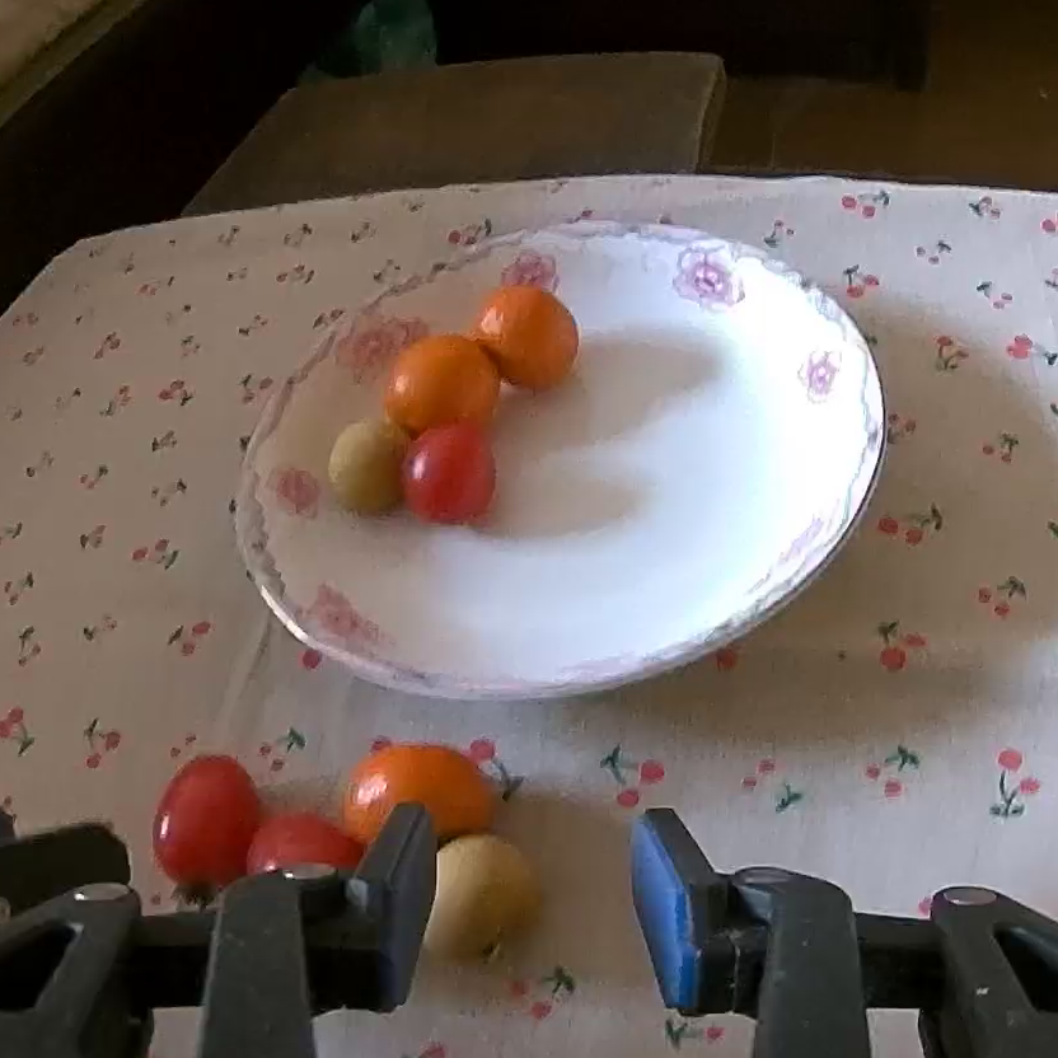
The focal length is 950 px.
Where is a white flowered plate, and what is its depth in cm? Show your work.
Pixel: (701, 463)
Edges: (236, 519), (881, 403)
Size in the image = sqrt((881 - 236)^2 + (519 - 403)^2) = 655 px
Real size ≈ 18.3 cm
Depth = focal length * real size / size in the image = 950 * 18.3 / 655 = 26.5 cm
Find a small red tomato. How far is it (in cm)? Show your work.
Pixel: (446, 474)
Edges: (448, 425), (448, 523)
Size in the image = 523 - 425 = 98 px
Real size ≈ 2.8 cm
Depth = focal length * real size / size in the image = 950 * 2.8 / 98 = 27.1 cm
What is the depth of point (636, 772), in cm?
23.2
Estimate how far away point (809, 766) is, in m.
0.223
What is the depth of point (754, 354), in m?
0.287
